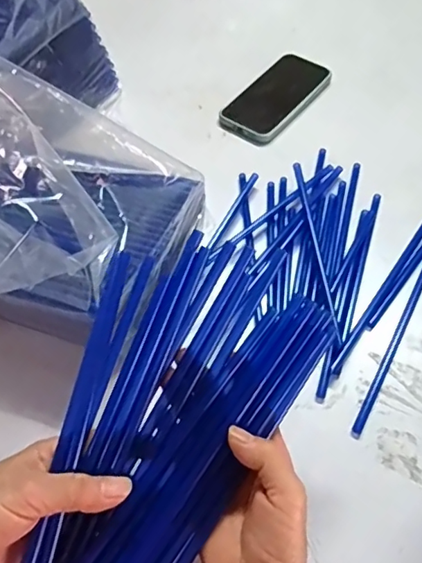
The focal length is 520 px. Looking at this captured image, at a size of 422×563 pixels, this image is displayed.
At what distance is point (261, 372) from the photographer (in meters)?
0.347

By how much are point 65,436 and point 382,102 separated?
56.0 cm

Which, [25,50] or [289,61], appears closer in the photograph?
[25,50]

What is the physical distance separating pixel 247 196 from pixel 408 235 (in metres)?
0.176

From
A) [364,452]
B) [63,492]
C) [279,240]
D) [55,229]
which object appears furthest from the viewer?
[279,240]

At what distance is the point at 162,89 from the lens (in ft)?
2.350

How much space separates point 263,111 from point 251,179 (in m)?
0.122

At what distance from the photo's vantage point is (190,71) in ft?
2.429

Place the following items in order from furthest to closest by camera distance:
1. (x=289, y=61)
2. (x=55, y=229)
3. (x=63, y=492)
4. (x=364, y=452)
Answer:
1. (x=289, y=61)
2. (x=364, y=452)
3. (x=55, y=229)
4. (x=63, y=492)

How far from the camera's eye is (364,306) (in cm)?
50.3

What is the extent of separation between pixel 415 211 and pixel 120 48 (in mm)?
467

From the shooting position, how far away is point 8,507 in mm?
299

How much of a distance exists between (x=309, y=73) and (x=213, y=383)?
0.499 metres

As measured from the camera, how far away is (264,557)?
30.3cm

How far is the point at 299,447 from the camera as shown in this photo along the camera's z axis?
17.65 inches

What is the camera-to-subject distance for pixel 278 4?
791 millimetres

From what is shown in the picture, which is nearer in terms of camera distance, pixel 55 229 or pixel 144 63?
pixel 55 229

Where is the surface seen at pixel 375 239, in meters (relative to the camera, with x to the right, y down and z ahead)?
(0.173, -0.044, 0.546)

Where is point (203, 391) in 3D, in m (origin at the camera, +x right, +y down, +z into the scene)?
(-0.005, 0.071, 0.344)

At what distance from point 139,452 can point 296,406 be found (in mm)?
172

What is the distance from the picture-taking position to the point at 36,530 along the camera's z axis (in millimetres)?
316

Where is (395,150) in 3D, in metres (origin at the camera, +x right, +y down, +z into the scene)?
(0.220, -0.156, 0.619)

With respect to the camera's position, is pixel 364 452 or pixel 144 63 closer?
pixel 364 452
